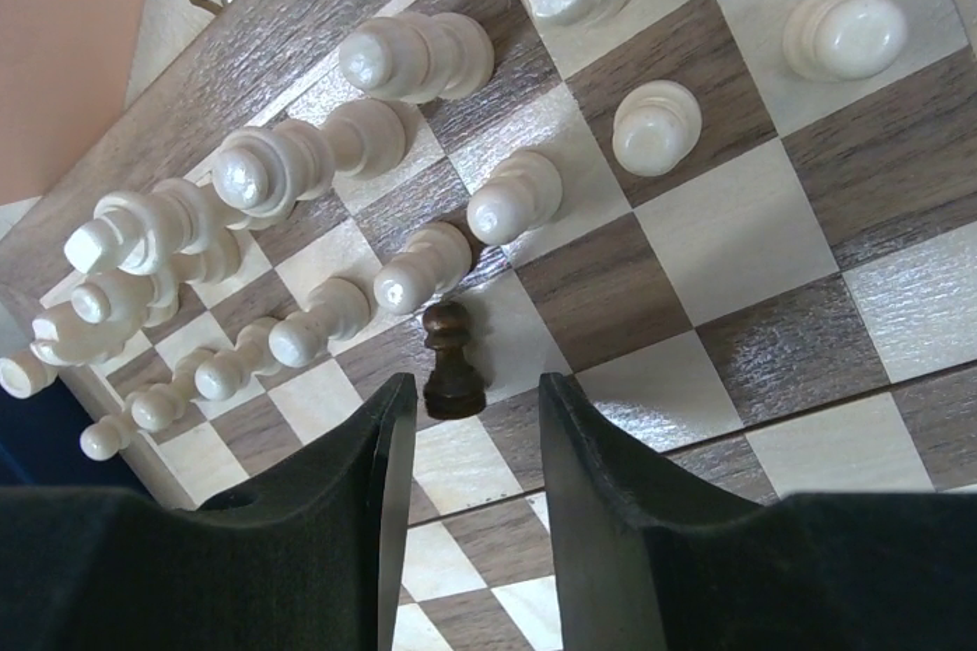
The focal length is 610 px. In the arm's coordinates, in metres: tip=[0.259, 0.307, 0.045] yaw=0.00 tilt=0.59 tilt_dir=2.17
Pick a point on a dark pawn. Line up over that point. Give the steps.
Dark pawn: pixel (454, 388)
Going straight down, the gripper lands at: (477, 386)
Error right in the image ≈ -0.004 m
Error up in the image ≈ 0.000 m
Image right, in the arm's axes = (cos(yaw), sin(yaw)) = (cos(0.00), sin(0.00)) = (1.000, 0.000)
Image up, in the arm's axes = (-sin(yaw), cos(yaw)) = (0.000, 1.000)
Move = error right × image right + error up × image up = -0.004 × (1.000, 0.000) + 0.000 × (0.000, 1.000) = (-0.004, 0.000) m
Goal = tip + move = (0.259, 0.307) + (-0.004, 0.000) = (0.255, 0.307) m
Length of the move = √((-0.004)² + 0.000²) = 0.004 m
Lined up before the move (within 0.02 m)? 0.004 < 0.02, so yes
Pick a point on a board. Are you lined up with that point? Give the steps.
Board: pixel (792, 301)
Going straight down, the gripper lands at: (477, 386)
Error right in the image ≈ 0.066 m
Error up in the image ≈ 0.028 m
Image right, in the arm's axes = (cos(yaw), sin(yaw)) = (cos(0.00), sin(0.00)) = (1.000, 0.000)
Image up, in the arm's axes = (-sin(yaw), cos(yaw)) = (0.000, 1.000)
Move = error right × image right + error up × image up = 0.066 × (1.000, 0.000) + 0.028 × (0.000, 1.000) = (0.066, 0.028) m
Goal = tip + move = (0.259, 0.307) + (0.066, 0.028) = (0.325, 0.335) m
Length of the move = √(0.066² + 0.028²) = 0.072 m
Lined up (within 0.02 m)? 0.072 ≥ 0.02, so no
